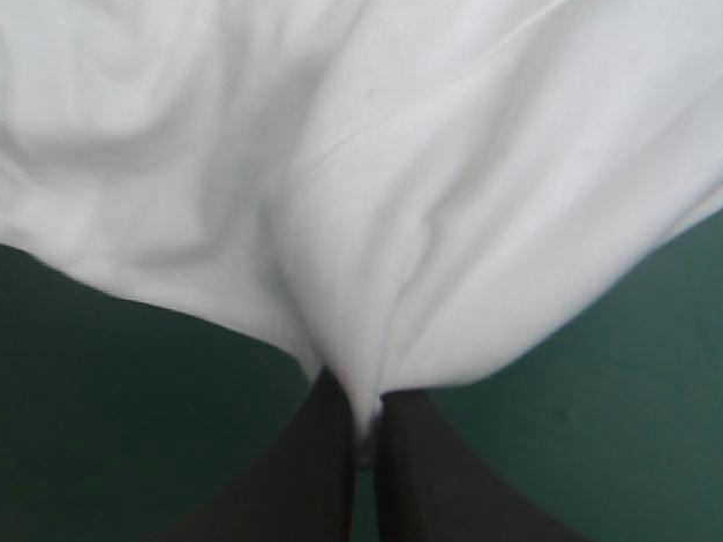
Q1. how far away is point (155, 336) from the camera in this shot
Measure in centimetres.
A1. 23.3

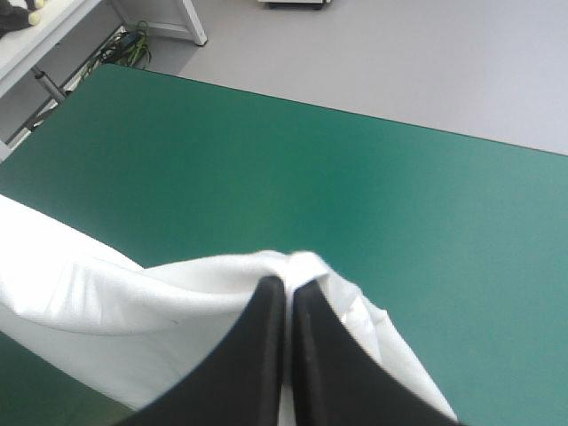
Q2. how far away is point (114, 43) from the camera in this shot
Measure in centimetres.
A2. 261.1

